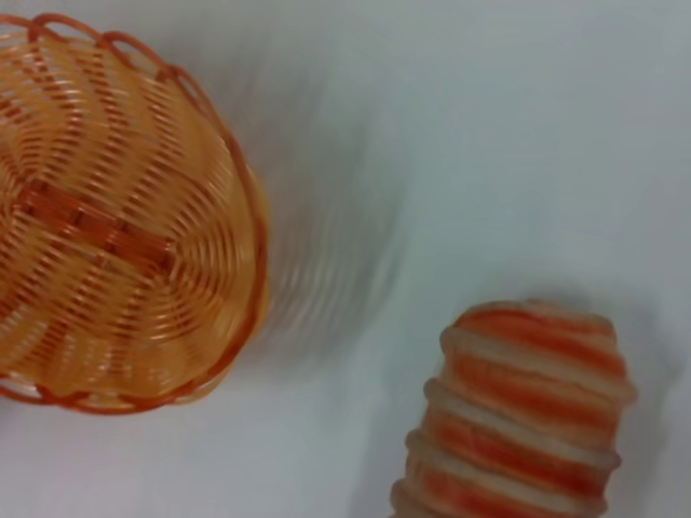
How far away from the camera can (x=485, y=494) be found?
7.34 inches

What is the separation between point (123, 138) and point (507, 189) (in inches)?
6.14

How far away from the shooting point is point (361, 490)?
24.0cm

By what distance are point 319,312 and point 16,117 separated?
0.155 m

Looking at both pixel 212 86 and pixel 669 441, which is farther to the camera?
pixel 212 86

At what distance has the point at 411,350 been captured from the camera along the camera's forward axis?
24.2cm

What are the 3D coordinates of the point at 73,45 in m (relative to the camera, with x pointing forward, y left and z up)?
(0.262, 0.110, 0.085)

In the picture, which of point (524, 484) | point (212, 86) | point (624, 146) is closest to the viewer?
point (524, 484)

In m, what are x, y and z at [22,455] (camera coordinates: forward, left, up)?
(0.279, 0.140, -0.083)

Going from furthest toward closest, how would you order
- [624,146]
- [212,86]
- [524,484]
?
[212,86] > [624,146] > [524,484]

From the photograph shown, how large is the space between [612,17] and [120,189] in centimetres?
20.1

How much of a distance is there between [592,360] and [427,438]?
55mm

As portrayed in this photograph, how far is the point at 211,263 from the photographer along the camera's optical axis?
25.9 cm

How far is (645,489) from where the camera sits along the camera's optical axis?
21.6 cm

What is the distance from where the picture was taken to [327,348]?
0.827 feet

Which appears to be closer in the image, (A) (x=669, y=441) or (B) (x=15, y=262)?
(A) (x=669, y=441)

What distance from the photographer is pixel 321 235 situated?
0.260 m

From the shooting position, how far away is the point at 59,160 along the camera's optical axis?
27.7 cm

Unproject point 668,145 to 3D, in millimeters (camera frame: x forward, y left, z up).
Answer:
(229, -109, 40)

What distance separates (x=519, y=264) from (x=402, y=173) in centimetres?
5.7

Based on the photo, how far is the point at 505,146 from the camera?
0.800 ft

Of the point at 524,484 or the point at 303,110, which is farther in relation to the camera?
the point at 303,110

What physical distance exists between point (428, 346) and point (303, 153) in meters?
0.093
